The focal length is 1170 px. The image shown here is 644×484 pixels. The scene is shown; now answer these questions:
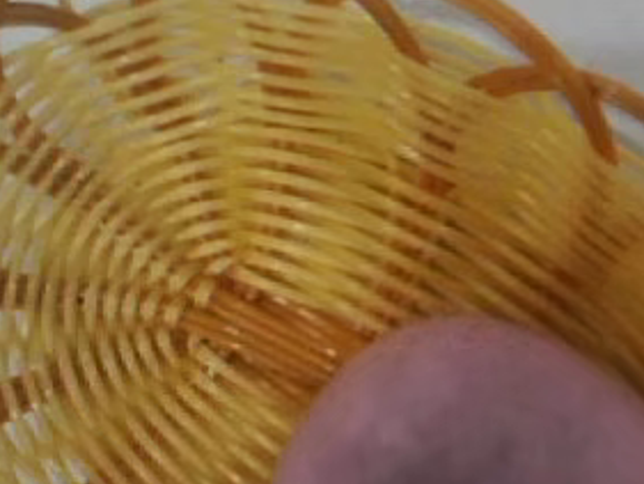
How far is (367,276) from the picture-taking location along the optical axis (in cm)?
18.1

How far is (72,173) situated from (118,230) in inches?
0.45

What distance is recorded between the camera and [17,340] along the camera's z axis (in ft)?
0.624

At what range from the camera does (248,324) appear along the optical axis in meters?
0.187

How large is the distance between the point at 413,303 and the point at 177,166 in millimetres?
42

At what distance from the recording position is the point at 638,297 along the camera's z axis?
0.515ft

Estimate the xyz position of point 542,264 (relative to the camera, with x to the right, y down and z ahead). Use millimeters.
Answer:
(31, 3, 165)

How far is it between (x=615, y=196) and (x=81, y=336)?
3.47 inches

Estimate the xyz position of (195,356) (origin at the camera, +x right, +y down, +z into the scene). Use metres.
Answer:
(-0.020, 0.018, 0.189)

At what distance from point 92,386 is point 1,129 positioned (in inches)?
1.66

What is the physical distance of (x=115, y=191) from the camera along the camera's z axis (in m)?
0.186

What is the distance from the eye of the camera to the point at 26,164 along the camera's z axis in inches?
7.44

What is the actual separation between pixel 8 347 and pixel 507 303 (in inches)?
3.15

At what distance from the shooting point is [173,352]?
18.9 centimetres

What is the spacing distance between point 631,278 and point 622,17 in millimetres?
48

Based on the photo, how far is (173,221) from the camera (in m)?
0.186

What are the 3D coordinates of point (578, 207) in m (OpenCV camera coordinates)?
(0.034, -0.005, 0.154)

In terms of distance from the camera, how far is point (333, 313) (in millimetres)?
184
